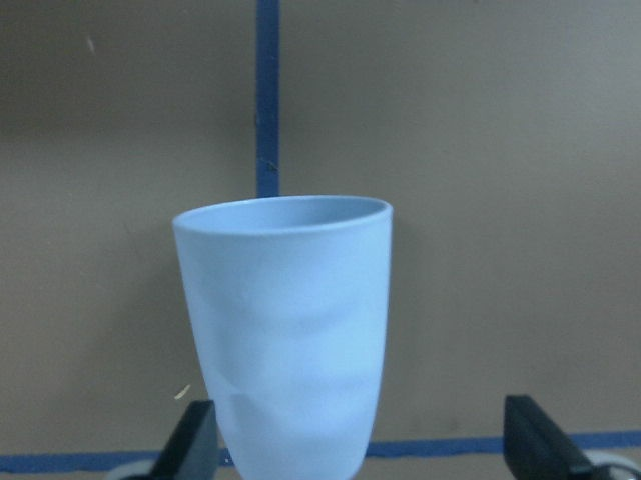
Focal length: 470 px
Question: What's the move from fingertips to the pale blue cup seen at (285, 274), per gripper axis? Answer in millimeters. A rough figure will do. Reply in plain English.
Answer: The fingertips need to go 24 mm to the left, 47 mm up and 0 mm forward.

